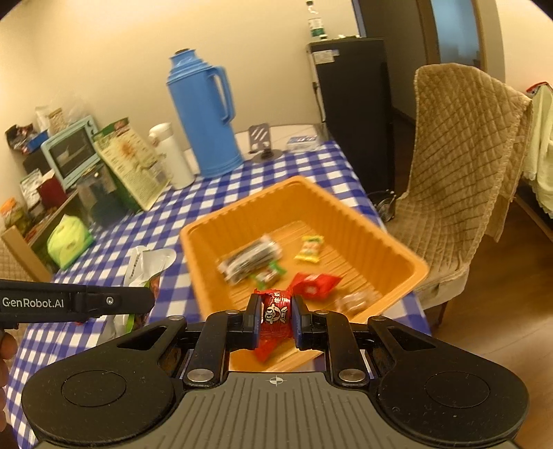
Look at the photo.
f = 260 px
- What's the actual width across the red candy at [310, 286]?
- roughly 2.9 centimetres
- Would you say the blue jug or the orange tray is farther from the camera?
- the blue jug
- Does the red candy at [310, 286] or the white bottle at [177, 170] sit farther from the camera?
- the white bottle
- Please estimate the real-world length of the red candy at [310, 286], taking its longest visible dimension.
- roughly 5.3 centimetres
